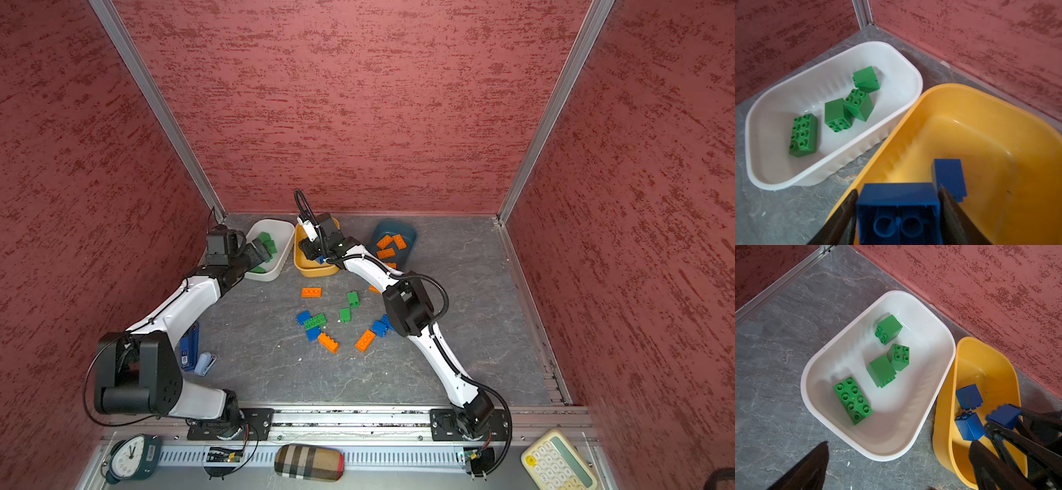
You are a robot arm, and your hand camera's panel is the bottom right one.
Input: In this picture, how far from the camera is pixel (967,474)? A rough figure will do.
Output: Roughly 25 centimetres from the viewpoint.
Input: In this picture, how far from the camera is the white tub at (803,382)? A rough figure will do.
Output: Roughly 16 centimetres from the viewpoint.
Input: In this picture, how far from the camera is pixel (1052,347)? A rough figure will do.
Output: Roughly 37 centimetres from the viewpoint.
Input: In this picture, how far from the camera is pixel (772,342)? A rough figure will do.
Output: Roughly 22 centimetres from the viewpoint.
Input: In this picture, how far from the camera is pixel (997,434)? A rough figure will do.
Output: Roughly 17 centimetres from the viewpoint.
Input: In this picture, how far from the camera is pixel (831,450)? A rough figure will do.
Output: Roughly 21 centimetres from the viewpoint.
